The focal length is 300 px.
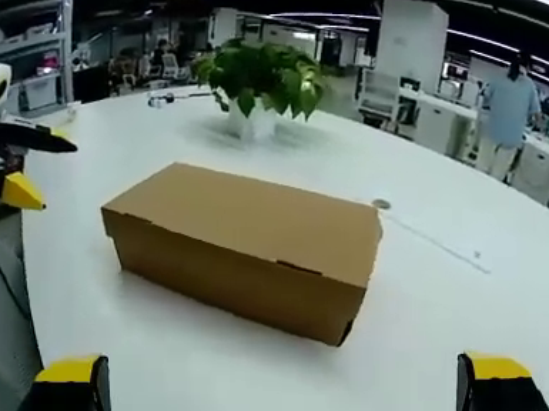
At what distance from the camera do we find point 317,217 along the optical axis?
32.4 centimetres

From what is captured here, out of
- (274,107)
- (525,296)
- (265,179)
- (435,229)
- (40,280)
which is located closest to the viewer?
(40,280)

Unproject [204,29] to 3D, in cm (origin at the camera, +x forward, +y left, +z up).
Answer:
(568.7, 154.1, 389.7)

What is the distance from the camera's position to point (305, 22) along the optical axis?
5615mm

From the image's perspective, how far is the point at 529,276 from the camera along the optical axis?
38.9 centimetres

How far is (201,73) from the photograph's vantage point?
76.7cm

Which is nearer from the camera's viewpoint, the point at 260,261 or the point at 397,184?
the point at 260,261

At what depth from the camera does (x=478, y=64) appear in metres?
4.741

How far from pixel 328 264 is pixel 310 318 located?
0.062 meters

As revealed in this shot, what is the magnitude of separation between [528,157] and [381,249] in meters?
2.656

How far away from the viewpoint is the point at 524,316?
0.309 metres

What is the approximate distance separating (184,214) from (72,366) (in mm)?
235

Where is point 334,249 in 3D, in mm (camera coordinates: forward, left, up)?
(277, -56, -41)

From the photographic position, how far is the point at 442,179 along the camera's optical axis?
73.3 centimetres

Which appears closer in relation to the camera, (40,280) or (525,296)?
(40,280)

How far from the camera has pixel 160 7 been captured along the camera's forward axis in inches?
201.57

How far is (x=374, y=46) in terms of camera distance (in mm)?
5175

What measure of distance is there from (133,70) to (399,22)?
501.8 cm

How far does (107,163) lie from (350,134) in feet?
2.502

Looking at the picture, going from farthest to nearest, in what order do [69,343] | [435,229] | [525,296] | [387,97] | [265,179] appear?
[387,97]
[265,179]
[435,229]
[525,296]
[69,343]

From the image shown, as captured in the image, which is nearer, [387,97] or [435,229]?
[435,229]

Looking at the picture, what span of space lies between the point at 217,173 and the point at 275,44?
492mm

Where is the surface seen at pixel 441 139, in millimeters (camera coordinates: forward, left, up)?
(2738, -1722, 719)
